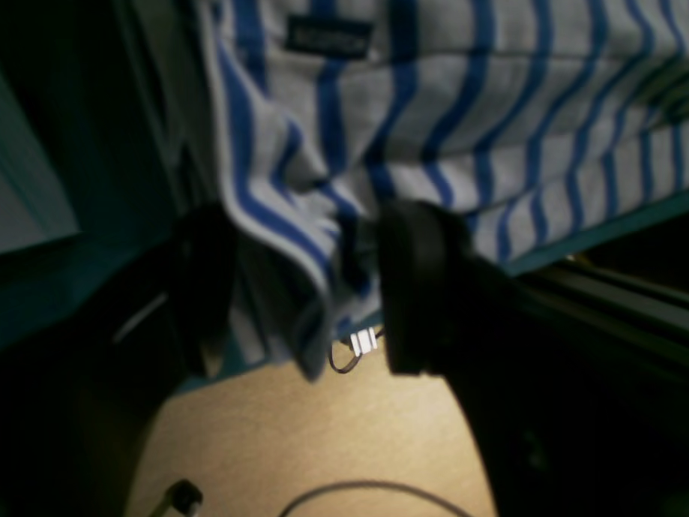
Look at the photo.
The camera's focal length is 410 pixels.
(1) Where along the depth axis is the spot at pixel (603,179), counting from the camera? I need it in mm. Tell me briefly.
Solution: Seen from the camera, the spot at pixel (603,179) lies at a depth of 173 millimeters.
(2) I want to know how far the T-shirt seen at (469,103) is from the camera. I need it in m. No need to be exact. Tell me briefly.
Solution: The distance from the camera to the T-shirt seen at (469,103) is 0.13 meters.
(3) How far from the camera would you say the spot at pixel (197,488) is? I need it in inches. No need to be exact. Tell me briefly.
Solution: Looking through the camera, the spot at pixel (197,488) is about 40 inches away.
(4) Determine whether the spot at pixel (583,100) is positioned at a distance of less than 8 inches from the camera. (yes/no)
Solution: Yes.
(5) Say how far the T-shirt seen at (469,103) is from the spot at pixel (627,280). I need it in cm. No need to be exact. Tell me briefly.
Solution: Straight-line distance, the T-shirt seen at (469,103) to the spot at pixel (627,280): 25 centimeters.
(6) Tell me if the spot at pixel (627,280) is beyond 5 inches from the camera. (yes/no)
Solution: Yes.
